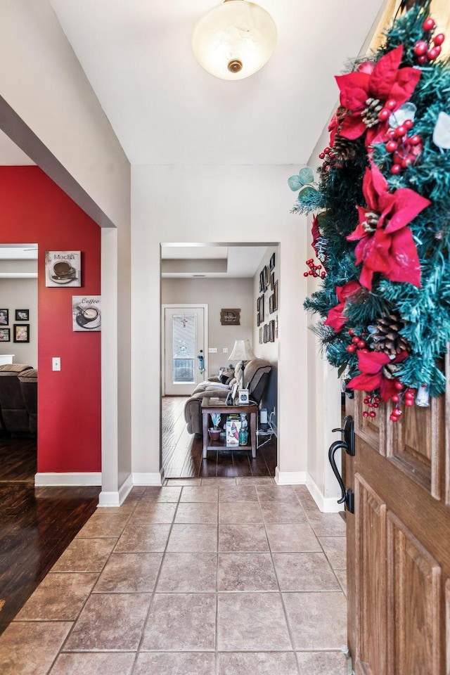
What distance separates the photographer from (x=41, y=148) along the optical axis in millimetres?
1688

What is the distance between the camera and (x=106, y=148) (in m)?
2.58

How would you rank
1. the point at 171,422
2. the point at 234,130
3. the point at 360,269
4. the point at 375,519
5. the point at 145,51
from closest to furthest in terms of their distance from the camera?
the point at 360,269
the point at 375,519
the point at 145,51
the point at 234,130
the point at 171,422

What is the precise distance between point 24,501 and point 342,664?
2565 millimetres

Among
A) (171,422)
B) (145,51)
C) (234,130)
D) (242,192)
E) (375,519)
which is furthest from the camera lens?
(171,422)

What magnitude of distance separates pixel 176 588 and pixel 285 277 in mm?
2425

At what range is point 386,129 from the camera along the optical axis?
66cm

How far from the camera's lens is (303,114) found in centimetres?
253

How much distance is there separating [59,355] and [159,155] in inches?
77.8

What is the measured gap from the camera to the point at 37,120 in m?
1.59

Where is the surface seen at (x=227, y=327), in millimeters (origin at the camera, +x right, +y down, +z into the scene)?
(56, -230, 8172)

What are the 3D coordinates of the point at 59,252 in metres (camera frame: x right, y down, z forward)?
(-1.51, -0.78, 3.31)

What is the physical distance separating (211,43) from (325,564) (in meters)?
2.74

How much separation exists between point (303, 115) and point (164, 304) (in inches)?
237

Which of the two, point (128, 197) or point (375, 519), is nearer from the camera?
point (375, 519)

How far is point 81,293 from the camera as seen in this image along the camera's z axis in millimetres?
3328

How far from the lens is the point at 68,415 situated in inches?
130

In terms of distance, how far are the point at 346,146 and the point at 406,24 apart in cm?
22

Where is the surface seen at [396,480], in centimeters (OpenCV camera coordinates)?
(42, 35, 89)

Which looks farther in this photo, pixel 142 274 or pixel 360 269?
pixel 142 274

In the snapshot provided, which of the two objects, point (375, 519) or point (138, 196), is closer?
point (375, 519)

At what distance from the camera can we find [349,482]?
1270 mm

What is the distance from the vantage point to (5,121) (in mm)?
1460
